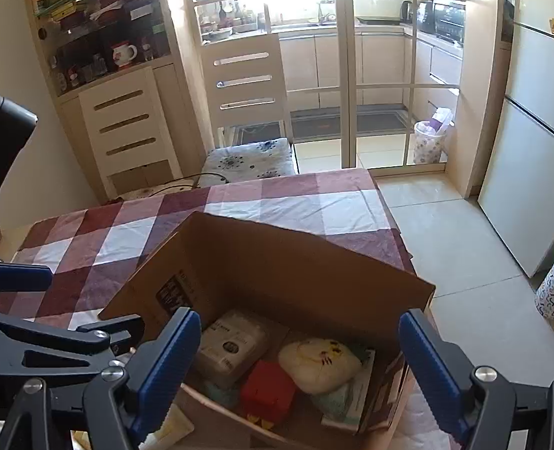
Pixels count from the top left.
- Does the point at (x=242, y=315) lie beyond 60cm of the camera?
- No.
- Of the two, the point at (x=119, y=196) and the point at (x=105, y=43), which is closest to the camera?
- The point at (x=105, y=43).
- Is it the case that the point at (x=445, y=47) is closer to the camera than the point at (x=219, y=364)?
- No.
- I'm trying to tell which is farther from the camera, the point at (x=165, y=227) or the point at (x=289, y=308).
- The point at (x=165, y=227).
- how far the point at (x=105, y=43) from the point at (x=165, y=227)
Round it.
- 104cm.
